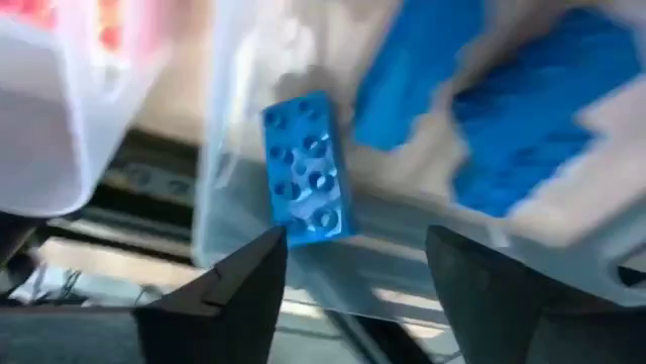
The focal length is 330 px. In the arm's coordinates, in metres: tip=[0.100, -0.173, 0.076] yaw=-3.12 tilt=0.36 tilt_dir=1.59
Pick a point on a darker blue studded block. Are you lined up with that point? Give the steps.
Darker blue studded block: pixel (305, 167)
Spot straight below the gripper: (345, 117)
Gap right in the picture ≈ -0.019 m
Gap up in the picture ≈ -0.002 m
Picture right, in the arm's axes = (cos(yaw), sin(yaw)) = (cos(-3.12), sin(-3.12)) = (-1.000, -0.022)
Picture up, in the arm's axes = (-sin(yaw), cos(yaw)) = (0.022, -1.000)
Move = gap right × picture right + gap up × picture up = -0.019 × (-1.000, -0.022) + (-0.002) × (0.022, -1.000) = (0.019, 0.002) m
Target = tip + move = (0.100, -0.173) + (0.019, 0.002) = (0.119, -0.171) m
Distance to move = √(0.019² + 0.002²) = 0.019 m
Lined up (within 0.02 m)? 0.019 < 0.02, so yes
